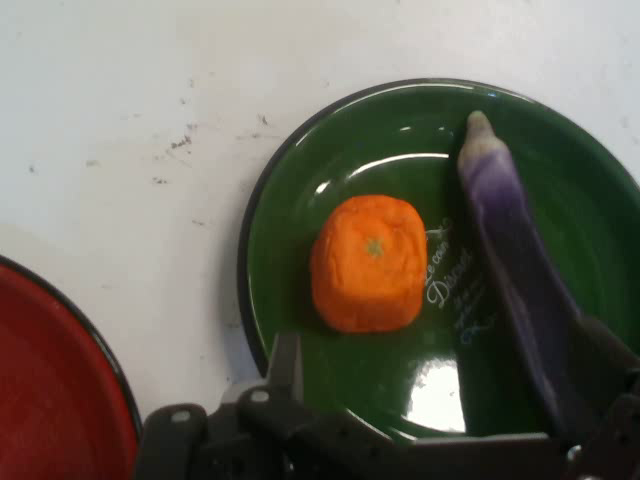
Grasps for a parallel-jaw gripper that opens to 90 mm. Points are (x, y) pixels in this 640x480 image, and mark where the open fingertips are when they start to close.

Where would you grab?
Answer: [[289, 268], [433, 272]]

